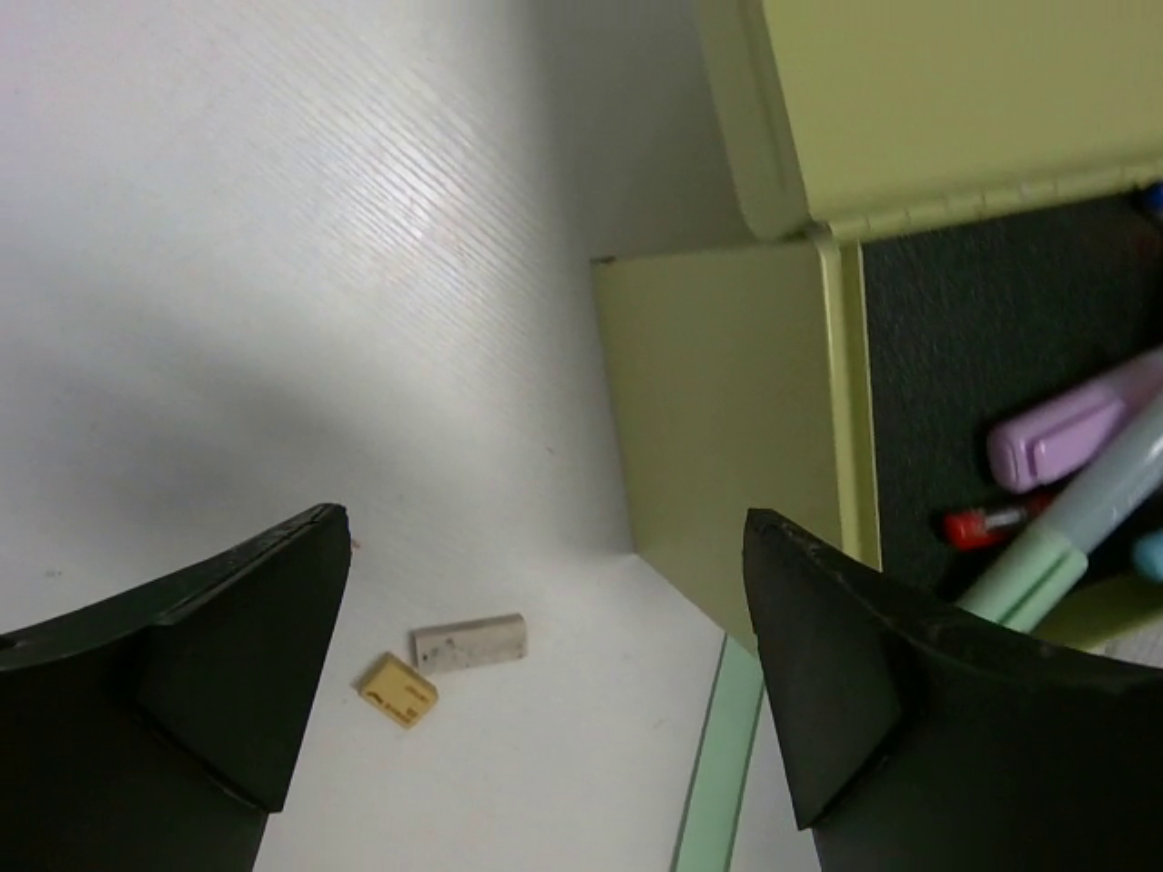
> Given the yellow tag, is the lid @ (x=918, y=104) left or right of it in the image?
right
> Answer down or up: on screen, which way is the lid from the yellow tag?
up
> Is the measured width of the yellow tag above 2 inches?
no
> Measured from the camera, is the lid closer or farther than the yellow tag?
closer
